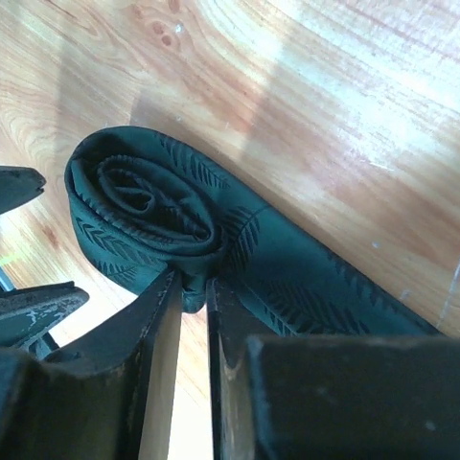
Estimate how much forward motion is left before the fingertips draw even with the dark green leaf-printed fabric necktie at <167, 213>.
1.2 cm
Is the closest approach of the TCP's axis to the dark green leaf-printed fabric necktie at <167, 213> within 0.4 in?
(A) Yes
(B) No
B
